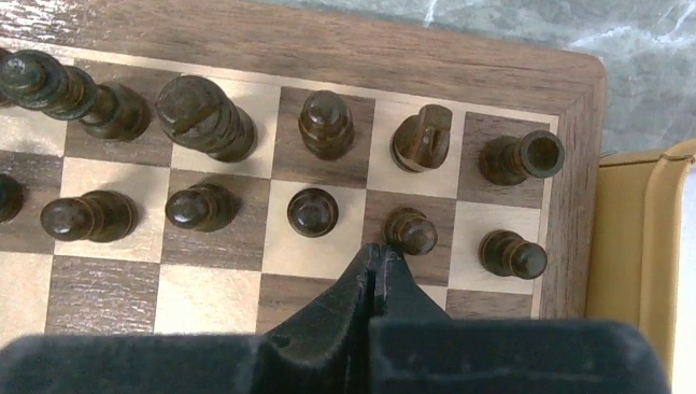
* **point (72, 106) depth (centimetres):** 12
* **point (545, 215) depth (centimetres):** 16
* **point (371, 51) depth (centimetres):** 15
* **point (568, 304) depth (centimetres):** 16
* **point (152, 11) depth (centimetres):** 15
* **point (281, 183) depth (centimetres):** 15
